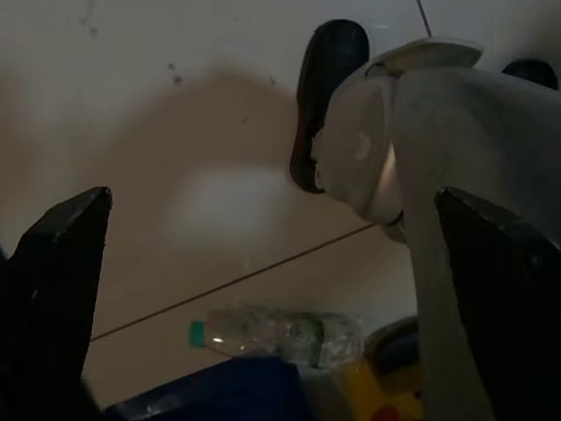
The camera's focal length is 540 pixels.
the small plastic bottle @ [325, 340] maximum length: 188 mm
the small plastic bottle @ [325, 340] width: 46 mm
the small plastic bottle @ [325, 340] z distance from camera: 570 mm
